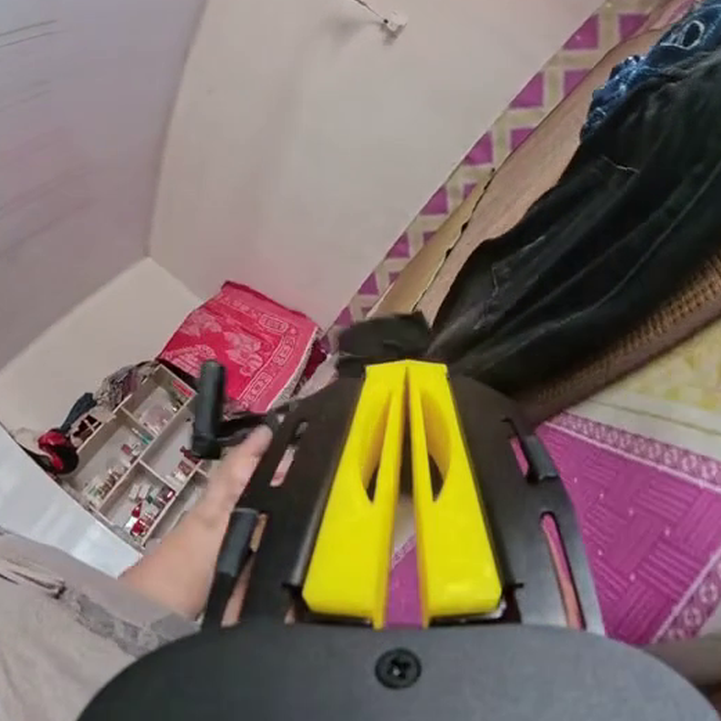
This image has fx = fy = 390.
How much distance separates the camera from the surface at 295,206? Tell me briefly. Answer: Roughly 2.77 m from the viewpoint.
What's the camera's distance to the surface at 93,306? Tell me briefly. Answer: 3.41 m from the camera.
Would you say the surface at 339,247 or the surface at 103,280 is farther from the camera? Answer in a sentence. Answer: I'd go with the surface at 103,280.
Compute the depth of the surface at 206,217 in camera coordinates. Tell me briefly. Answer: Roughly 3.21 m.
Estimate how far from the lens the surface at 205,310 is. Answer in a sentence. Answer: I'd estimate 3.31 m.
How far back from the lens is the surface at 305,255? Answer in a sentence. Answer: The surface at 305,255 sits about 3.01 m away.
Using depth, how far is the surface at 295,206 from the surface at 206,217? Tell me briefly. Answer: Around 0.98 m, point to point.
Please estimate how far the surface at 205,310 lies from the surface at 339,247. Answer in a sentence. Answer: They're about 1.35 m apart.
